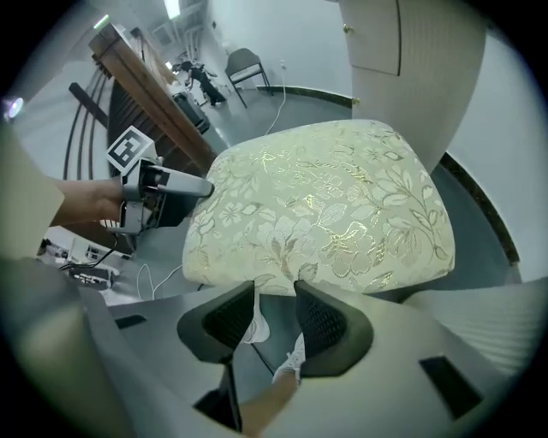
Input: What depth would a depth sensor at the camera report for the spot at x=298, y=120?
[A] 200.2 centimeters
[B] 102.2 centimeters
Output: [B] 102.2 centimeters
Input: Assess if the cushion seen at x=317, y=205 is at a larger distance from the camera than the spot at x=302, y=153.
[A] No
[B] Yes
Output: [A] No
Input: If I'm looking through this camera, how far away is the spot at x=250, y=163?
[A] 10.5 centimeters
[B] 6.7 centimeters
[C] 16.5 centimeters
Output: [C] 16.5 centimeters
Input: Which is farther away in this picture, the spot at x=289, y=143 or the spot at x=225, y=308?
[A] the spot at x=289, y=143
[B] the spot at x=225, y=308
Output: [A] the spot at x=289, y=143
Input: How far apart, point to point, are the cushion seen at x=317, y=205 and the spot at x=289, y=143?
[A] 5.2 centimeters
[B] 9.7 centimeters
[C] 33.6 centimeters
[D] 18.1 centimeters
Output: [B] 9.7 centimeters
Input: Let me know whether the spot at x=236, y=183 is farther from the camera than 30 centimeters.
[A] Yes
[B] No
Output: [B] No
